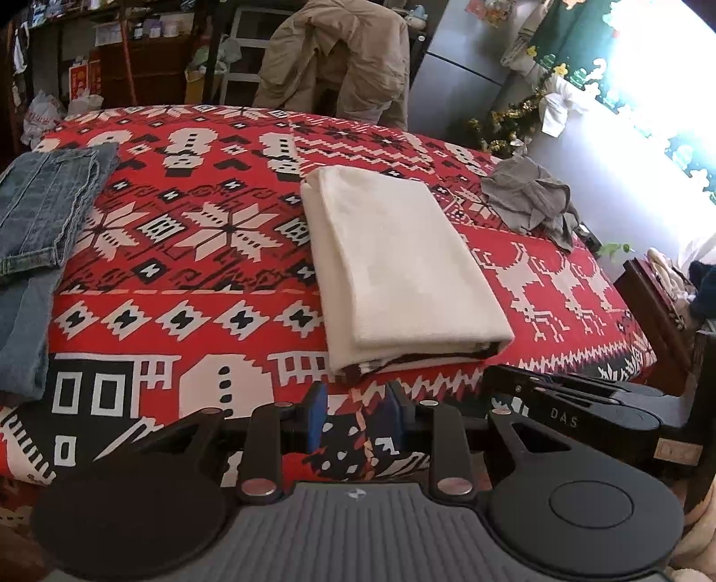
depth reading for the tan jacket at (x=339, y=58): 886 millimetres.
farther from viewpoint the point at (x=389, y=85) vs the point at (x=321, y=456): The point at (x=389, y=85).
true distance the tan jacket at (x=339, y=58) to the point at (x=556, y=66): 937 millimetres.
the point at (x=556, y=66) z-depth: 939 millimetres.
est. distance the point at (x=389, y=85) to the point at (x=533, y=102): 849 millimetres.
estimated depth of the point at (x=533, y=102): 1204 millimetres.
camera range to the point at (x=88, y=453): 134 millimetres.
